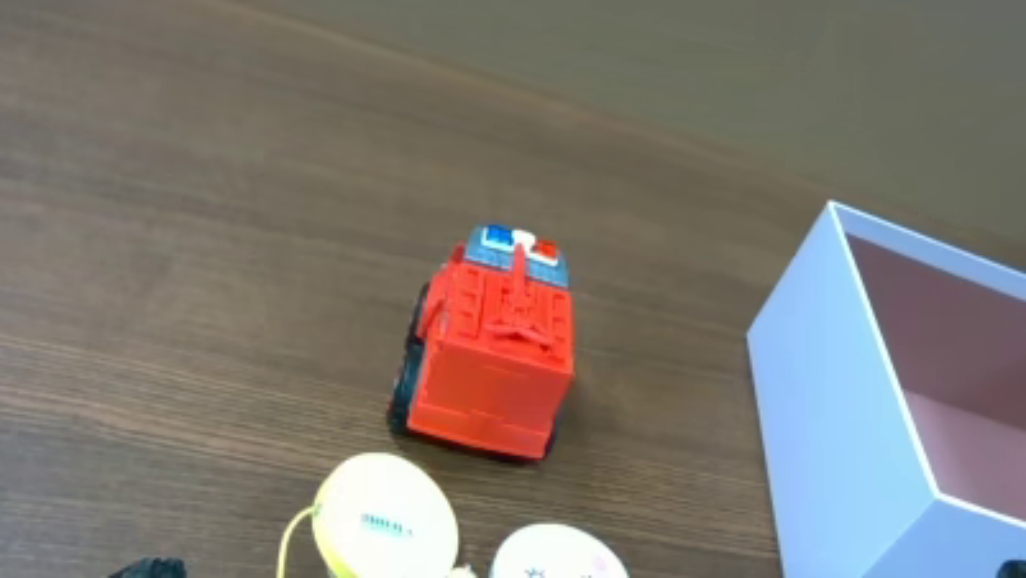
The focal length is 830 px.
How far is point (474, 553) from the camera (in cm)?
28.9
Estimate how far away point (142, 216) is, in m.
0.360
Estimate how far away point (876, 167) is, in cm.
67.7
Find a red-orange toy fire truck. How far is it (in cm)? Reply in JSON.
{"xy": [484, 372], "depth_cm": 27.6}
